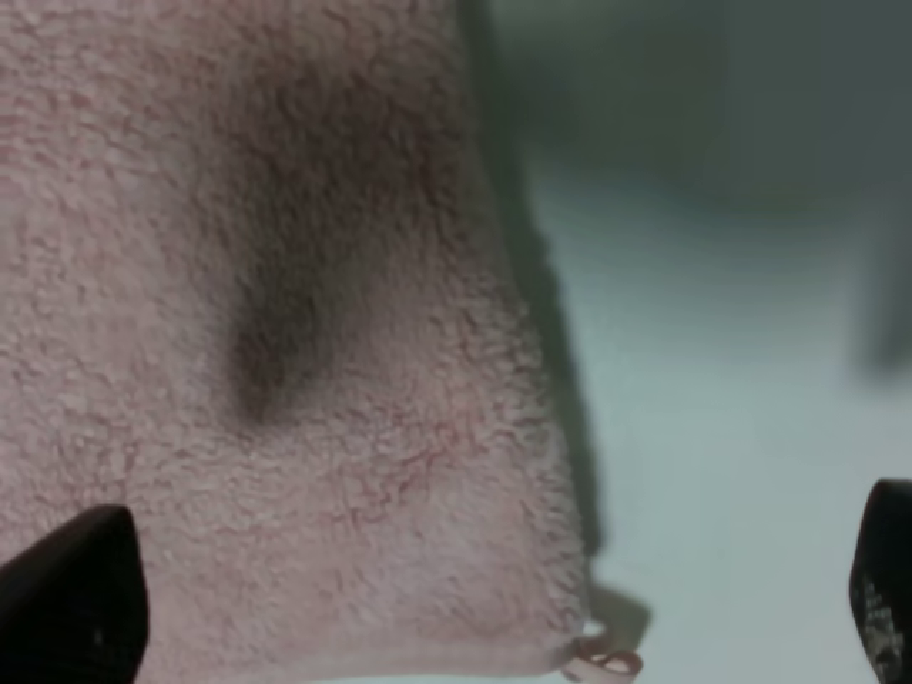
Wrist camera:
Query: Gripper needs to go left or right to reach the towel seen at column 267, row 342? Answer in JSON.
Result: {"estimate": "left"}
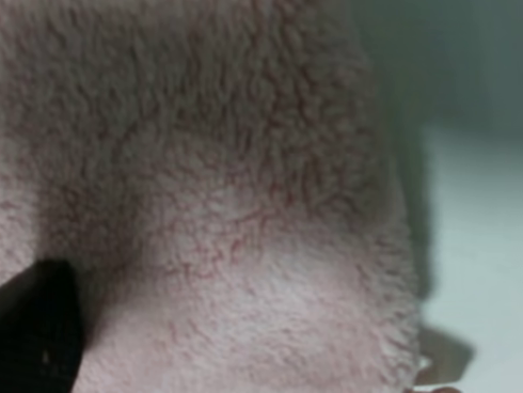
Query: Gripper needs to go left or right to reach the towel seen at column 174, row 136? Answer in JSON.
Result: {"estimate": "left"}
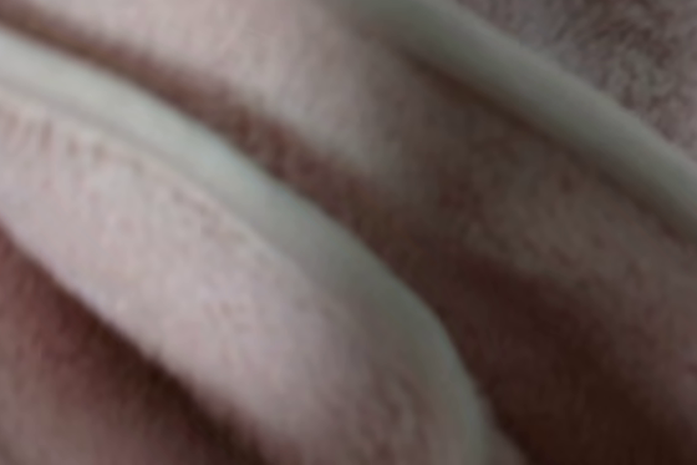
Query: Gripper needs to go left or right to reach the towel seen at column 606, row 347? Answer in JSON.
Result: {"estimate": "right"}
